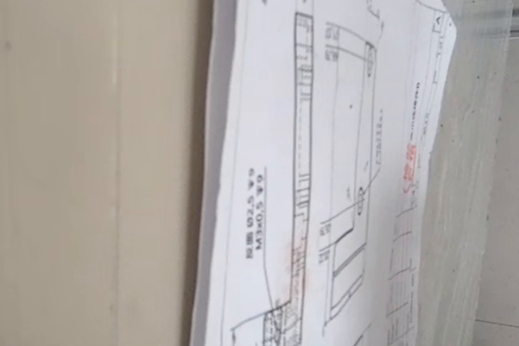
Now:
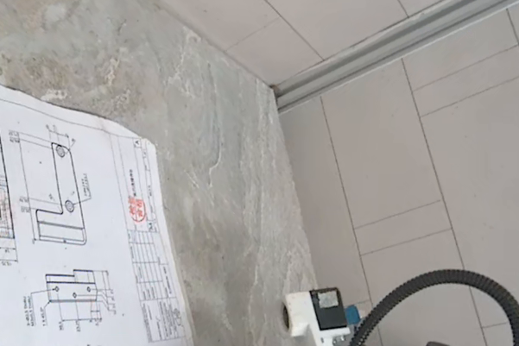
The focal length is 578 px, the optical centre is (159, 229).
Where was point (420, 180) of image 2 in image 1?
out of view
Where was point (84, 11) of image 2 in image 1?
out of view
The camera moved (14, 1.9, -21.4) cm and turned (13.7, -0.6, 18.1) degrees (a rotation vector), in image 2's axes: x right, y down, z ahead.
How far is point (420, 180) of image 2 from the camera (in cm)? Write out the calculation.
In image 1: out of view, so can't triangulate
Estimated depth ≈ 79.5 cm
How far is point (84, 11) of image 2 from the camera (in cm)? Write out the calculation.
In image 1: out of view, so can't triangulate
Estimated depth ≈ 51.1 cm
